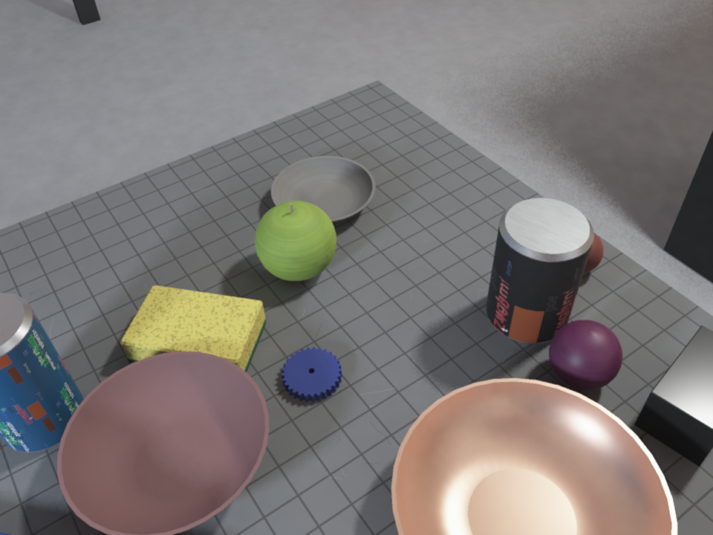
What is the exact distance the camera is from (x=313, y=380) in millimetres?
557

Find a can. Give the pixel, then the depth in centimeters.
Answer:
(537,268), 51.8 centimeters

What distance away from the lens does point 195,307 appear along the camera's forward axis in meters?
0.590

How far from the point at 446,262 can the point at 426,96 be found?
170.5 centimetres

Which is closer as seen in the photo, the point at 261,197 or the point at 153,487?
the point at 153,487

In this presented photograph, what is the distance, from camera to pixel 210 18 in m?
2.721

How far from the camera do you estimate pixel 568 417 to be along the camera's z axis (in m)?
0.507

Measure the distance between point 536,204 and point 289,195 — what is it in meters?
0.286

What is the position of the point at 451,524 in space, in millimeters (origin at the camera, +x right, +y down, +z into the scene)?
(68, 182, 473)

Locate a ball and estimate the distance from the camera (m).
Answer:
(585, 354), 0.516 m

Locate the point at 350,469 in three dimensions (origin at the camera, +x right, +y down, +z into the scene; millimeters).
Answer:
(-4, 154, 511)

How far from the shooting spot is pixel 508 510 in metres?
0.480

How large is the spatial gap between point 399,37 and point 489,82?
0.457m

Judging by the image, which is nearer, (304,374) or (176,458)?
(176,458)

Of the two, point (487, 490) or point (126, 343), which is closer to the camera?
point (487, 490)

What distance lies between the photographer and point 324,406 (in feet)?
1.806

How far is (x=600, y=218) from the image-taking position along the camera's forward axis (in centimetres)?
181.1

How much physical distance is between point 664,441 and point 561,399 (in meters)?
0.088

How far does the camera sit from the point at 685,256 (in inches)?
65.50
